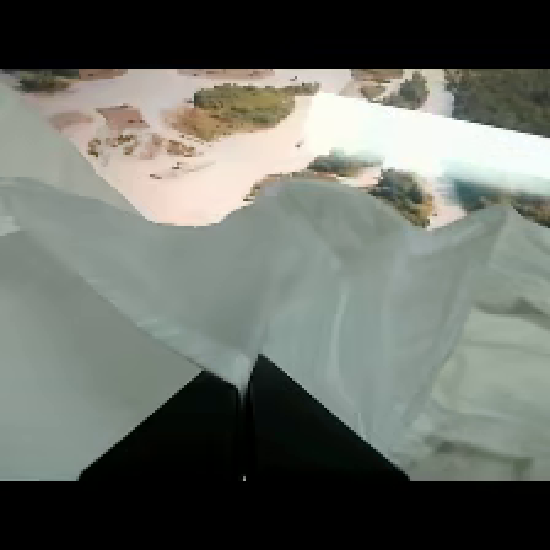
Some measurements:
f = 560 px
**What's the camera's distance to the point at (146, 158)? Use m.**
0.587

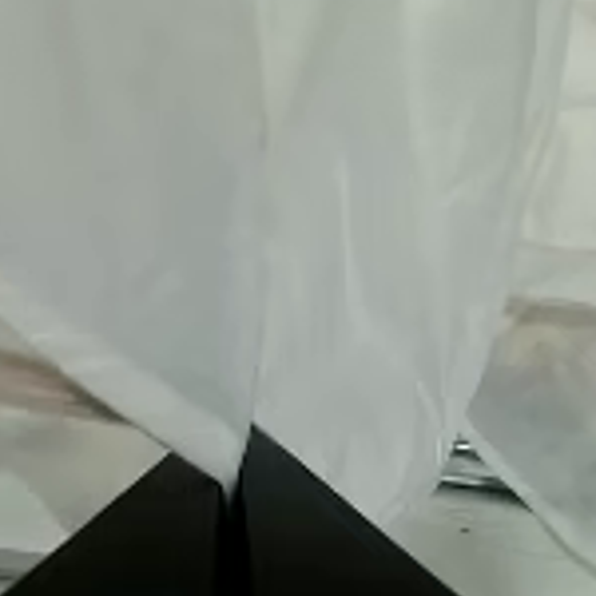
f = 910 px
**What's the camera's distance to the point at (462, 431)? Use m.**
0.494

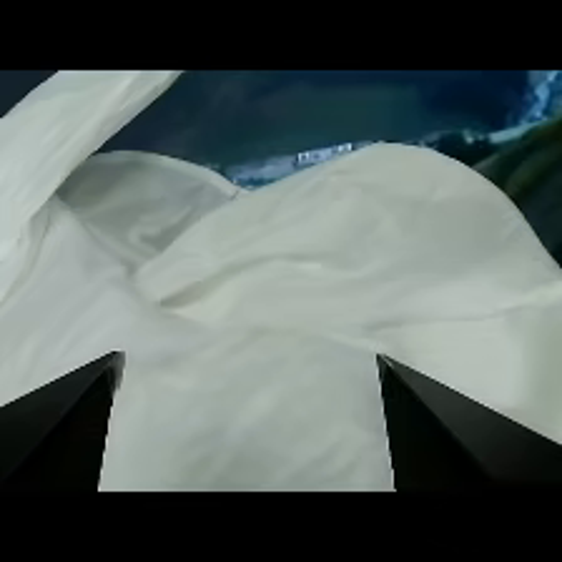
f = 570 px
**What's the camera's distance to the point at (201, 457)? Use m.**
0.314

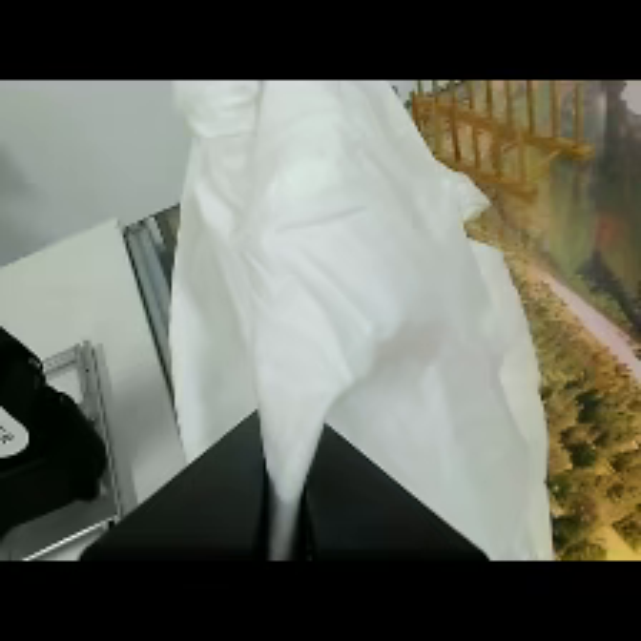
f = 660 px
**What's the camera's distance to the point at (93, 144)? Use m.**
1.143

